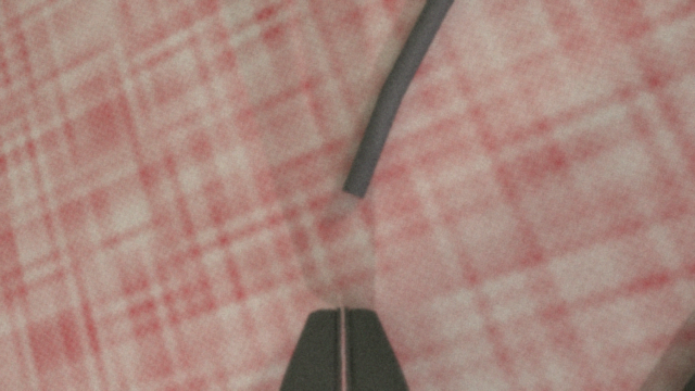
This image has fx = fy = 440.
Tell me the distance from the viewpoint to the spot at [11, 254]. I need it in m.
0.129 metres
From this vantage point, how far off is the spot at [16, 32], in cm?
13.5 centimetres
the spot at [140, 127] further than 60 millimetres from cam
yes
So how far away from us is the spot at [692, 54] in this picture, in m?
0.088 metres
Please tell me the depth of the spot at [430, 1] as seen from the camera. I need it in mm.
98 millimetres
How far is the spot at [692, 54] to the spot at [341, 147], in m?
0.074 metres
